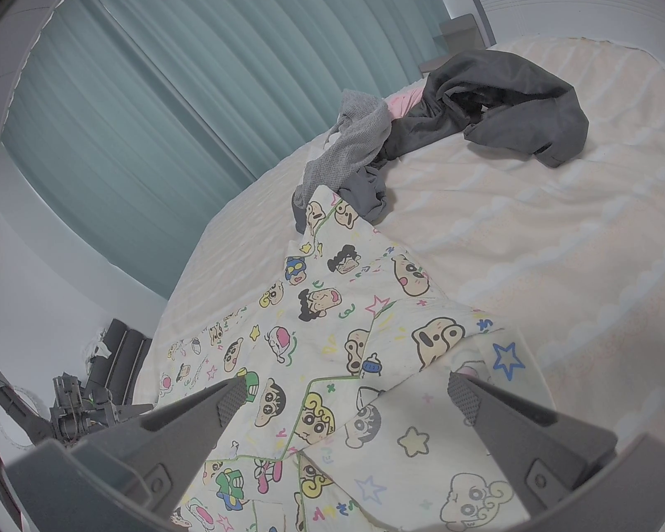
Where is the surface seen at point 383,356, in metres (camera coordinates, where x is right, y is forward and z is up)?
(0.040, 0.159, -0.072)

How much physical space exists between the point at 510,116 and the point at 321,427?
0.422m

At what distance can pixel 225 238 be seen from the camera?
71.4 cm

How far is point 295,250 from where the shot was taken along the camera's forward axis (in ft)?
1.159

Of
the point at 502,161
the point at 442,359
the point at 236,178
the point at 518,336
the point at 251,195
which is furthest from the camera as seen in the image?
the point at 236,178

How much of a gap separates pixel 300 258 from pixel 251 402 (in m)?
0.208

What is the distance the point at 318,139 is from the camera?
907 mm

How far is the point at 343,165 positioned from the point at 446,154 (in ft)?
0.552

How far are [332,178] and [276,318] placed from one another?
0.754 feet

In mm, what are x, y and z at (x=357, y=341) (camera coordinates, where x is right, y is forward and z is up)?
(23, 193, -71)

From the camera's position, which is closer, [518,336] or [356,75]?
[518,336]

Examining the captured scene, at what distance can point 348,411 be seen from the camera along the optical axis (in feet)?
0.504

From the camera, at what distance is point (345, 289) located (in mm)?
242

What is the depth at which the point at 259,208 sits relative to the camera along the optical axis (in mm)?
687

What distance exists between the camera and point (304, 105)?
1.113 metres

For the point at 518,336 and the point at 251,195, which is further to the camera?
the point at 251,195

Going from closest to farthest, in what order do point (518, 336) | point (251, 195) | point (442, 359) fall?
point (518, 336), point (442, 359), point (251, 195)

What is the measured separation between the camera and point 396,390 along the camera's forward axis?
0.145m

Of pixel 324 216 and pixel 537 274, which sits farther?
pixel 324 216

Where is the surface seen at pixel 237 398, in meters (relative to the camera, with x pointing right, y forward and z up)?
(-0.043, 0.083, -0.059)

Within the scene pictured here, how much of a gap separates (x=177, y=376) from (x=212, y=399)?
1.409 ft

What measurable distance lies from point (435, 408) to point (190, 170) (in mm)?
1714

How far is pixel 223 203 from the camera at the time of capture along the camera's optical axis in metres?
1.461
